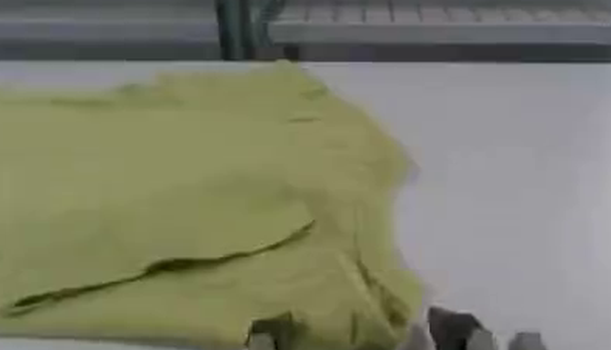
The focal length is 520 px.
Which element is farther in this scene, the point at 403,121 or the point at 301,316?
the point at 403,121

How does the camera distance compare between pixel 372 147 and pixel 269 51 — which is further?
pixel 269 51

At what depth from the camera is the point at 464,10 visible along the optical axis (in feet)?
3.513

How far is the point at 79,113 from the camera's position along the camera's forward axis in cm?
46.6

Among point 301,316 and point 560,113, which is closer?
point 301,316

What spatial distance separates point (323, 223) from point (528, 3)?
3.326 feet

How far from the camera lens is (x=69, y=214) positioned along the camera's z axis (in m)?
0.330

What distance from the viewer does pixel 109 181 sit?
363 mm

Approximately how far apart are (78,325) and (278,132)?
224 millimetres

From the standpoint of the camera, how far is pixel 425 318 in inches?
9.51

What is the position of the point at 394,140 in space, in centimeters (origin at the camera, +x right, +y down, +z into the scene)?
(7.1, -2.7, 40.4)

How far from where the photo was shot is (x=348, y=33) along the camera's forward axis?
1005mm

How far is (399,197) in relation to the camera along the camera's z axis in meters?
0.338

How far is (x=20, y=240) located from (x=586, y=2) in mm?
1206

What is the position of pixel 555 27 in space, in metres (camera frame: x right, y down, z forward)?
(0.481, -0.283, 0.965)

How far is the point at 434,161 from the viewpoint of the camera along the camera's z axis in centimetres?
38.0

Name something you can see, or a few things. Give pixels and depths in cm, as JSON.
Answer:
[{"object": "shirt", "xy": [131, 188], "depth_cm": 35.6}]

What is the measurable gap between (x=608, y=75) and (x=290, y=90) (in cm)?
34.9
